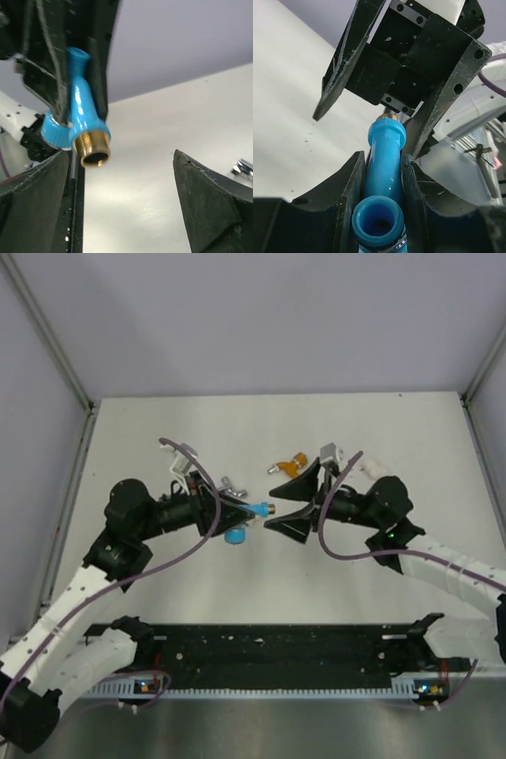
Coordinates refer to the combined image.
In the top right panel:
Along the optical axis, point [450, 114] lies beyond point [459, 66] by 306 millimetres.
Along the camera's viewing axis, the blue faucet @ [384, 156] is 130 millimetres out.
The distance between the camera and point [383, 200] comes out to 95 millimetres.
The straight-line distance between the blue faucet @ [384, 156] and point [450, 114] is 394 millimetres.
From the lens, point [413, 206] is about 69 millimetres away.
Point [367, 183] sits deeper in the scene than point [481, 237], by 85 millimetres.
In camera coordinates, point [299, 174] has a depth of 432 millimetres.
